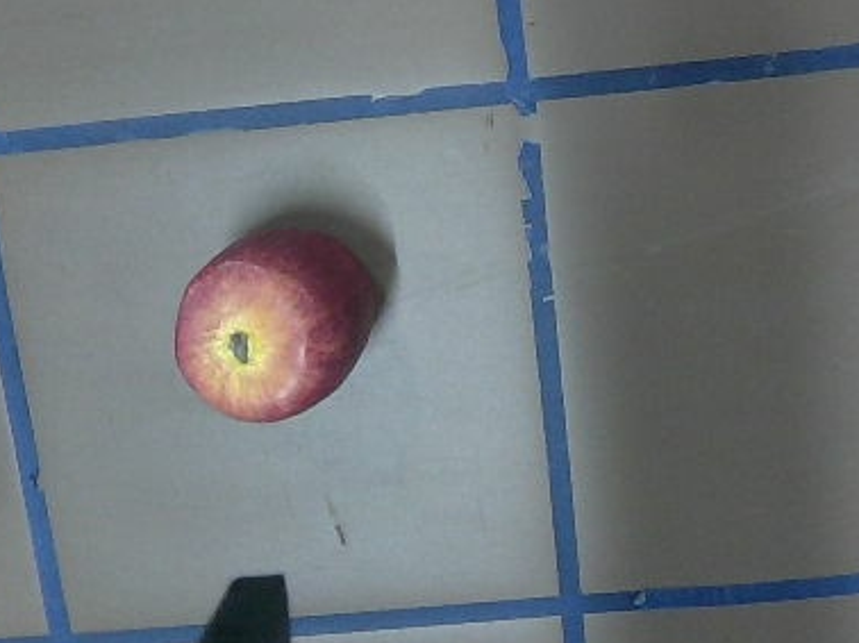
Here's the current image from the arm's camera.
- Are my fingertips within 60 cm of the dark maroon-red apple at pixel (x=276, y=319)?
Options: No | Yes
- Yes
